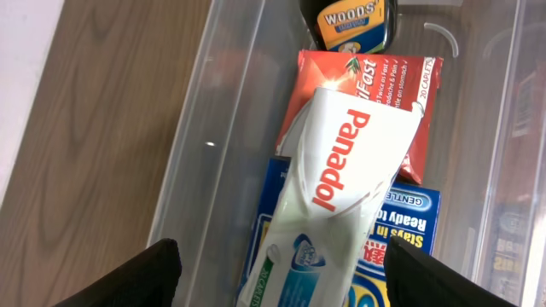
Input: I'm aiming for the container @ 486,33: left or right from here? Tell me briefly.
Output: The container @ 486,33 lies to the gripper's right.
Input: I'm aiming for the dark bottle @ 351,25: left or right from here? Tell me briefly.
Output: The dark bottle @ 351,25 lies to the gripper's right.
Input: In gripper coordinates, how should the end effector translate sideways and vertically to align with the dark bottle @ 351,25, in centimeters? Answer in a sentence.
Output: Move the gripper 4.3 cm to the right and 6.9 cm up.
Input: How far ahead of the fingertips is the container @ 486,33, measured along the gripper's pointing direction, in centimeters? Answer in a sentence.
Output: The fingertips would come level with the container @ 486,33 after a forward move of 11.9 cm.
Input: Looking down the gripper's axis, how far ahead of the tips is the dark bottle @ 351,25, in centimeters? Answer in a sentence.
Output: The gripper's remaining advance to be level with the dark bottle @ 351,25 is 9.8 cm.
